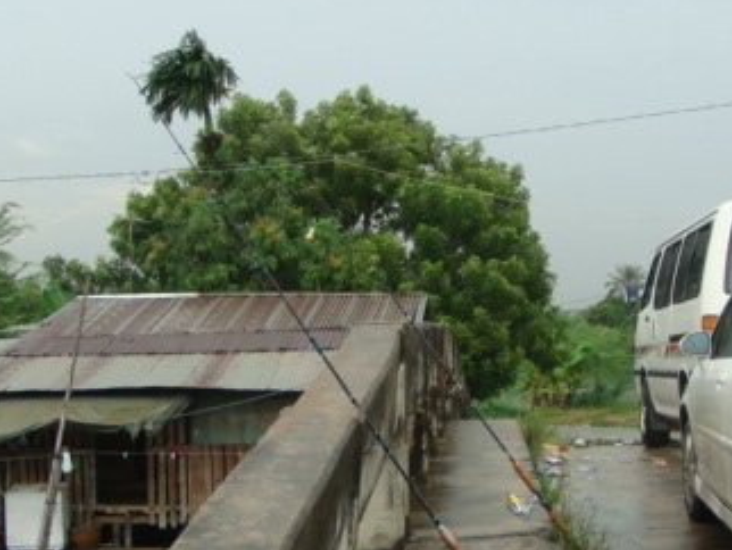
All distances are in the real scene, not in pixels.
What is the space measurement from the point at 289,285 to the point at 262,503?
22.1 meters

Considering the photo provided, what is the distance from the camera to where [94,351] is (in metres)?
21.5

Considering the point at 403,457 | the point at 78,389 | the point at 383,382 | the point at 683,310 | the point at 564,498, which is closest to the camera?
the point at 383,382

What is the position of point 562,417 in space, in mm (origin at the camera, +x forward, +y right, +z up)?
(19144, 3465, -2507)

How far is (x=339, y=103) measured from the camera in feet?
105

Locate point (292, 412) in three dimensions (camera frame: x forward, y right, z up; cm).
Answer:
(400, -26, -50)

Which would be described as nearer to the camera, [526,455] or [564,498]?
[564,498]

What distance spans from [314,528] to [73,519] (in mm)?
21114

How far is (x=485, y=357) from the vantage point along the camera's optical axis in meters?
27.2

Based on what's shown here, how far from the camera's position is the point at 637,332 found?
37.5 ft

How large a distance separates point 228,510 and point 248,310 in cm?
1955

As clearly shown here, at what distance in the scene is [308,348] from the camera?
20.2 meters

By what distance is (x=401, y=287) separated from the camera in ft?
91.2

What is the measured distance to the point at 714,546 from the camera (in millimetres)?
5909

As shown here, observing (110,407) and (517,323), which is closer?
(110,407)

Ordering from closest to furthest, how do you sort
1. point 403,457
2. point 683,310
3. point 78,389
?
point 403,457 < point 683,310 < point 78,389

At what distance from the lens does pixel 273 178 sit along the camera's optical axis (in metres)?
26.0

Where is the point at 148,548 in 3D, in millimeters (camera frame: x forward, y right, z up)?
(22301, -4316, -5485)

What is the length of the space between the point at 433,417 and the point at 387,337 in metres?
3.21

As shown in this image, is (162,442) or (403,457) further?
(162,442)

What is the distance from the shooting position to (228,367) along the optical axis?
20.1m

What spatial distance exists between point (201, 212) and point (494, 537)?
796 inches

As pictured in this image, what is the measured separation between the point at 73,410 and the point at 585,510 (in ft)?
46.5
